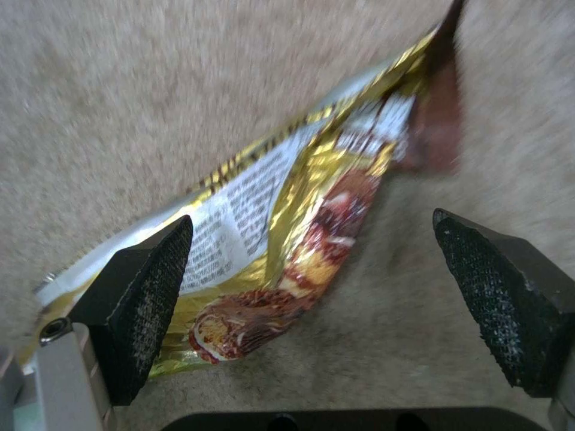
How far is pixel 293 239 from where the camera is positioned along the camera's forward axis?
150mm

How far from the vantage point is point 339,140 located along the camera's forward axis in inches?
6.17

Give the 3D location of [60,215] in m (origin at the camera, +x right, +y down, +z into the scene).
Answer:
(-0.146, 0.000, 0.186)

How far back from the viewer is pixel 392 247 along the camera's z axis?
155mm

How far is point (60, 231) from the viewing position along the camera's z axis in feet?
0.60

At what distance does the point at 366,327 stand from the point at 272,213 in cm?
6.8

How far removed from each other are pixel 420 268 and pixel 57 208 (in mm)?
223

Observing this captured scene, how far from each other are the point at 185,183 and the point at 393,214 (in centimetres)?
12.1

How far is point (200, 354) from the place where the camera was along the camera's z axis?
0.15 metres

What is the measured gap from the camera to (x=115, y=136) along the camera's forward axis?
0.19 meters

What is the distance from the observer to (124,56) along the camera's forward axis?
0.20 meters

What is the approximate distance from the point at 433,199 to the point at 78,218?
21.4 centimetres

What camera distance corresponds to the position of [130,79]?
0.642ft

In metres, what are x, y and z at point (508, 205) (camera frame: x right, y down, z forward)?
(0.115, -0.004, 0.151)
